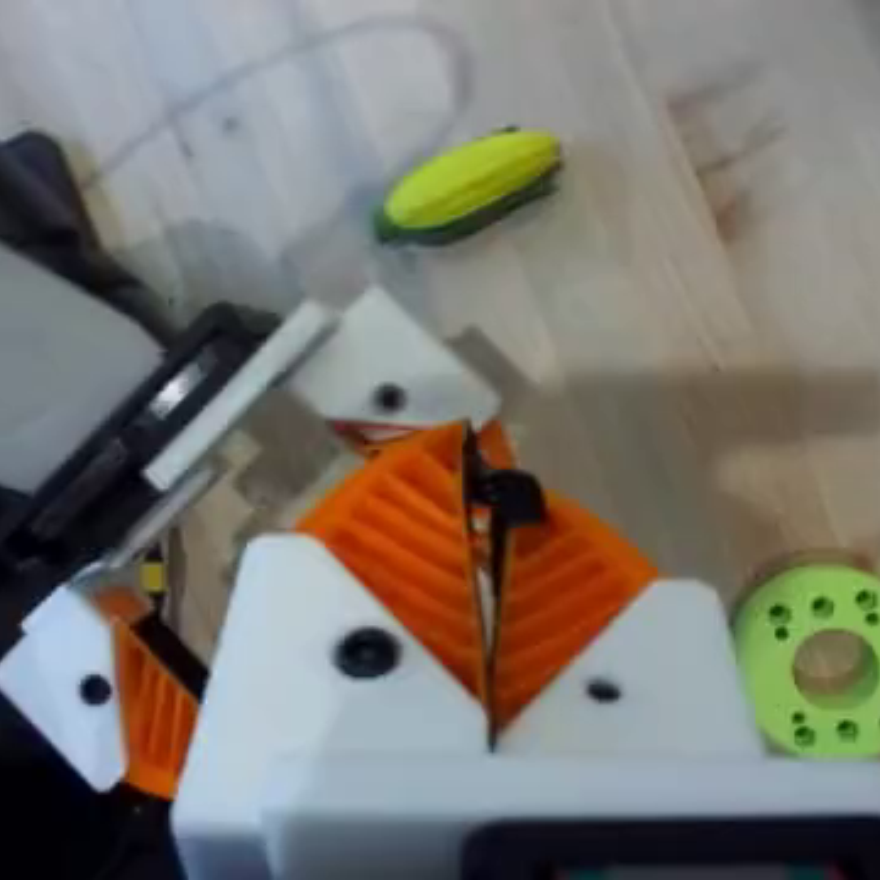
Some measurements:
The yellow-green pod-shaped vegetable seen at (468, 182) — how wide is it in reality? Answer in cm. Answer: approximately 3.9 cm
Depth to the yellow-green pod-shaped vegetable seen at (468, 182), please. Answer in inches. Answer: approximately 15.8 in
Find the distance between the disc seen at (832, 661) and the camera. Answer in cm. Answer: approximately 41.9 cm
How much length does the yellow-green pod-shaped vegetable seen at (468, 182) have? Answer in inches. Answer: approximately 3.7 in
